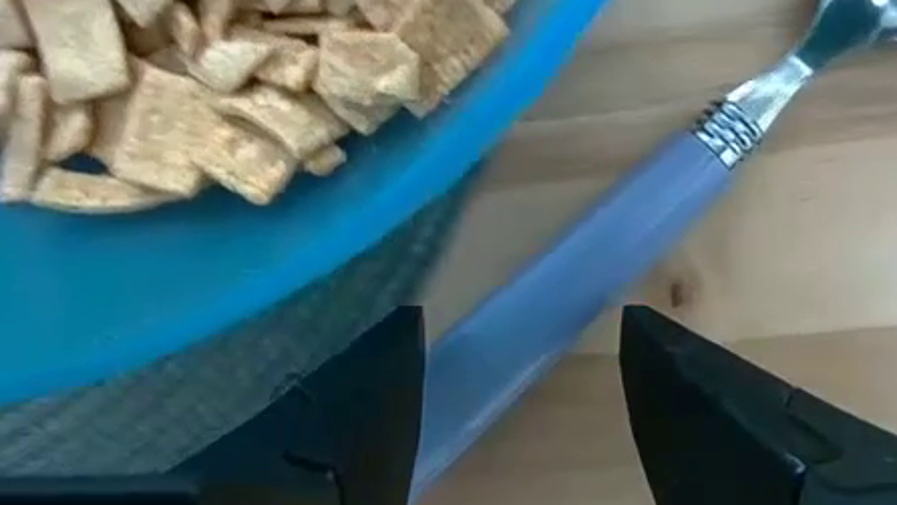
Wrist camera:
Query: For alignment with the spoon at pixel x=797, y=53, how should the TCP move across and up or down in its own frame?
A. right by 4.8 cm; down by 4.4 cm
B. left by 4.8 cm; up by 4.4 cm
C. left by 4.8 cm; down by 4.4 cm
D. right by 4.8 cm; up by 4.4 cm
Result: D
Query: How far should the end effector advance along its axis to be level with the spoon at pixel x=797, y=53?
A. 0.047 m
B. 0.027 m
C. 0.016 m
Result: B
